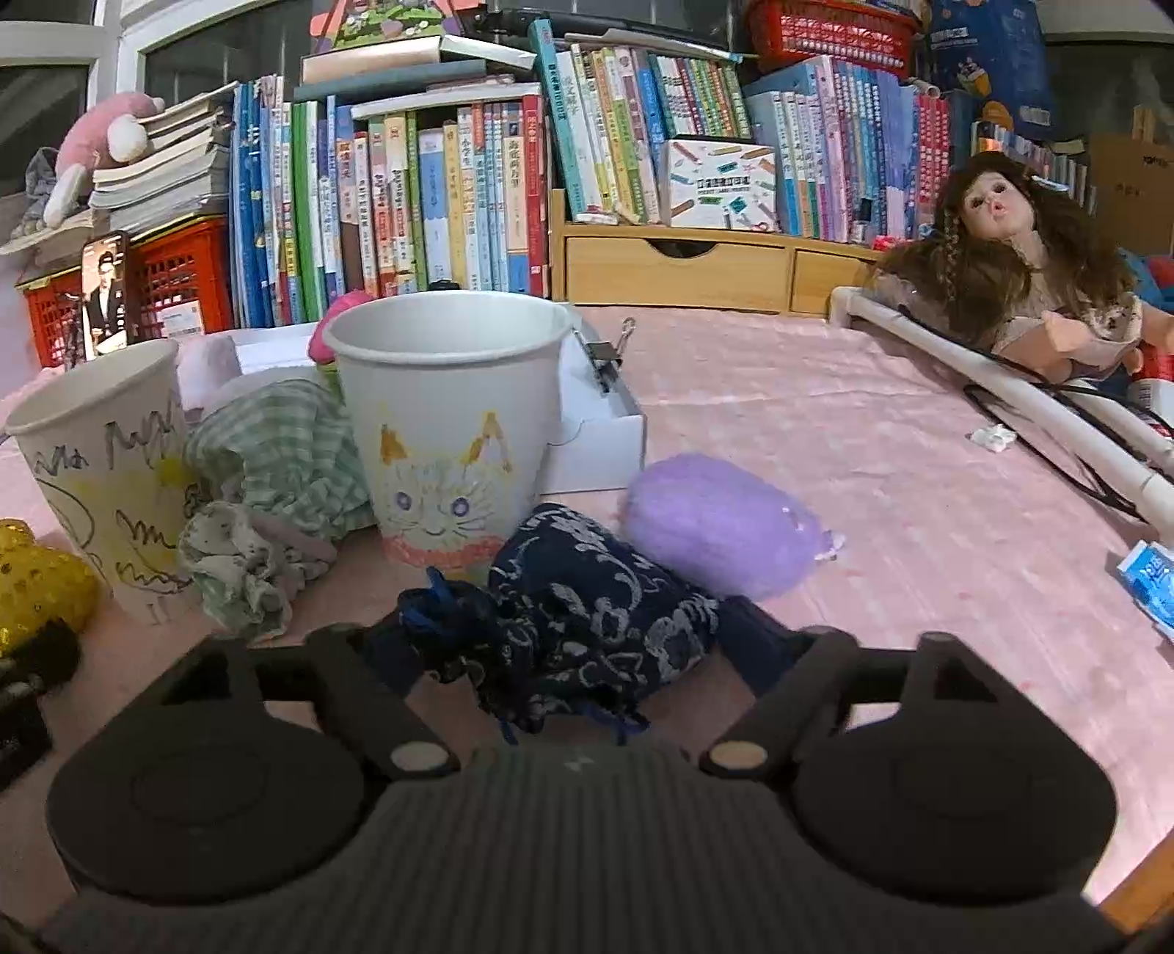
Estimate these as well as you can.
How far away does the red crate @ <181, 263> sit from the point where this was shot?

0.452 m.

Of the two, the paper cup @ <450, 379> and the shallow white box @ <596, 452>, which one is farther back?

The shallow white box.

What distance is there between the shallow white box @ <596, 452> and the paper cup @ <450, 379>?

0.103 m.

